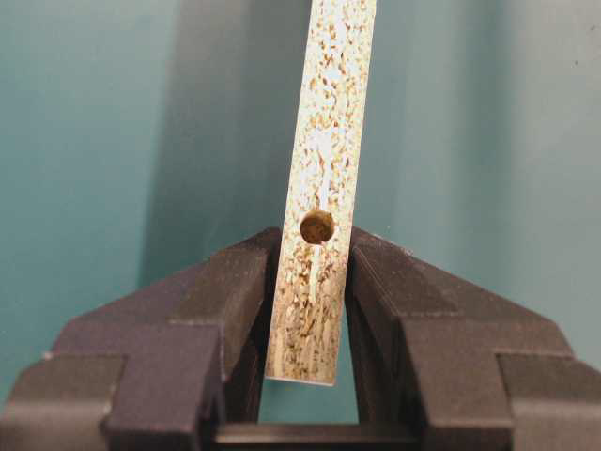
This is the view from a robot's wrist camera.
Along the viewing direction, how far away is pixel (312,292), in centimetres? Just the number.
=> 13.4
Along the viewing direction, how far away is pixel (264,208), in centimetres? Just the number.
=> 16.8
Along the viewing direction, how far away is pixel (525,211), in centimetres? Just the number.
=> 17.7
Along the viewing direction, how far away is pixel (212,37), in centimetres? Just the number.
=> 17.4
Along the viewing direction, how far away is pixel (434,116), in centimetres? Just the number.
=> 17.7
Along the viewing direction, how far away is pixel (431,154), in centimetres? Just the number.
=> 17.6
